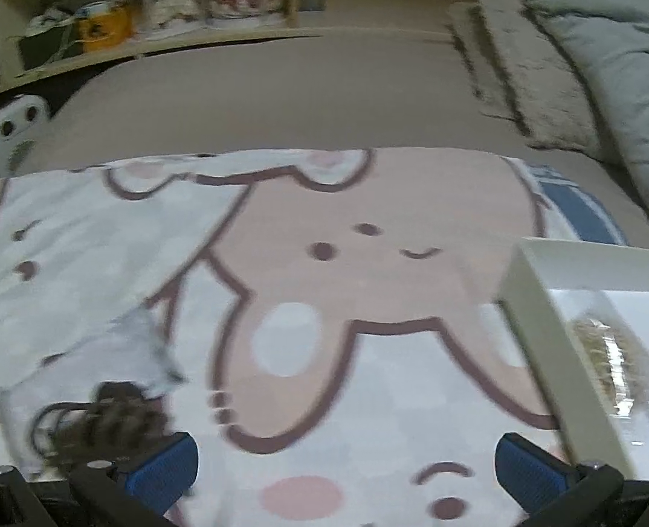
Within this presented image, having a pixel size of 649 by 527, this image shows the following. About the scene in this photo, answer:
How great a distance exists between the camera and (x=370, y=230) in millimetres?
412

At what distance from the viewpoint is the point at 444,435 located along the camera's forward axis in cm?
26.8

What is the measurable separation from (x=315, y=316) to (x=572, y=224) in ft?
0.977

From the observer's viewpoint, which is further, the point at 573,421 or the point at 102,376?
the point at 102,376

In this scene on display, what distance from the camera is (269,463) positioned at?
0.825 ft

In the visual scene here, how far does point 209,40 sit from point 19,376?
2.697 feet

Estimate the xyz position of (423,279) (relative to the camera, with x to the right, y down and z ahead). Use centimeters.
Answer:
(8.2, 1.2, 36.9)

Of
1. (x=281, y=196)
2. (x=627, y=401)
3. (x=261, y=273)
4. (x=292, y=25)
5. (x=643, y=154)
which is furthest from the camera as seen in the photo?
(x=292, y=25)

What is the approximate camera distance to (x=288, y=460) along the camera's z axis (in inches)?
9.98

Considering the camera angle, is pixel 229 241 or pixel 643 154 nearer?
pixel 229 241

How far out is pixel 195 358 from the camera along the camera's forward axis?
305 mm

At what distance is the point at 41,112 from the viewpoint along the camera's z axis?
33.24 inches

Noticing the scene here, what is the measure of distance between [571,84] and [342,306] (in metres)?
0.559

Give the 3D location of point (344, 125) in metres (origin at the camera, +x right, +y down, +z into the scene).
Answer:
(0.026, -0.191, 0.601)

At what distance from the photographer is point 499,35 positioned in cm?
68.1

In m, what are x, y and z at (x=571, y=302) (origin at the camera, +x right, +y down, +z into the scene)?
(0.213, 0.028, 0.349)

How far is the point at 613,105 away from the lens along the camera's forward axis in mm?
524

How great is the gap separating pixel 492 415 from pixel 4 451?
13.46 inches

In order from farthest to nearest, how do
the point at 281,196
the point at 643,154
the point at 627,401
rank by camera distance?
1. the point at 643,154
2. the point at 281,196
3. the point at 627,401

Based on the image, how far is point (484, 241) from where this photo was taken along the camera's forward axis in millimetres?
403

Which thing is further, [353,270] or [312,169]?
[312,169]

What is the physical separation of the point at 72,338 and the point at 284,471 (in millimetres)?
199

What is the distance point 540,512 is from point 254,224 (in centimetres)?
37.0
